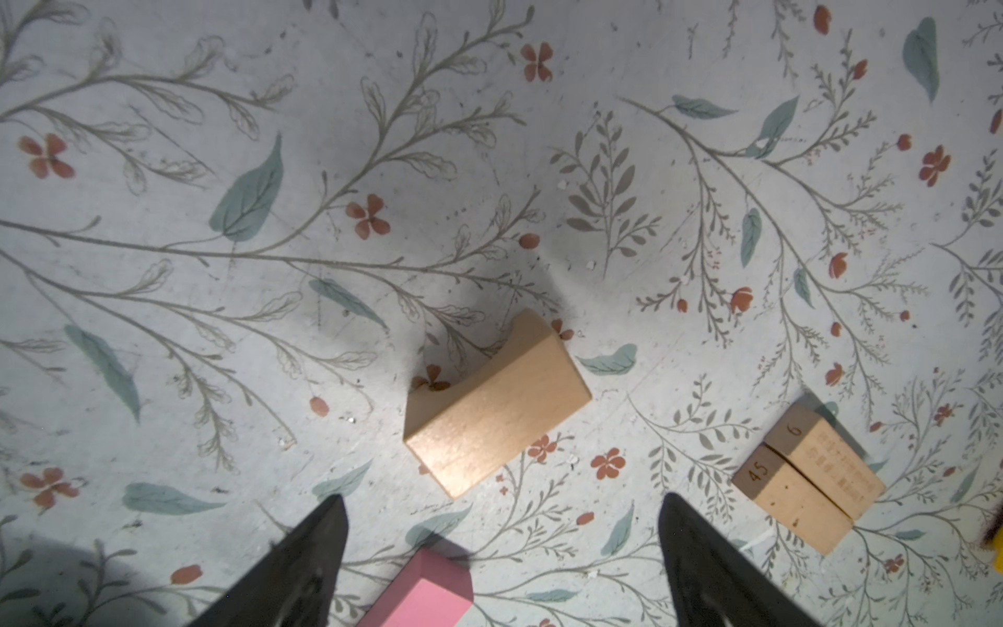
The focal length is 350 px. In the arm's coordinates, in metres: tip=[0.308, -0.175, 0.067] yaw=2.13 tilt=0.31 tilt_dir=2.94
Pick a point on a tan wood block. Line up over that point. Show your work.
Tan wood block: at (497, 401)
Spot straight below the gripper: (482, 455)
Gap right in the image ≈ 0.005 m
Gap up in the image ≈ 0.018 m
Image right, in the arm's axes = (cos(yaw), sin(yaw)) = (cos(2.13), sin(2.13)) = (-0.531, 0.848)
Image up, in the arm's axes = (-sin(yaw), cos(yaw)) = (-0.848, -0.531)
Move = gap right · image right + gap up · image up = 0.005 · (-0.531, 0.848) + 0.018 · (-0.848, -0.531) = (-0.018, -0.005) m
Target = tip + move = (0.308, -0.175) + (-0.018, -0.005) = (0.290, -0.180) m
Length of the move = √((-0.018)² + (-0.005)²) = 0.019 m
Lined up before moving (within 0.02 m)? 0.019 < 0.02, so yes
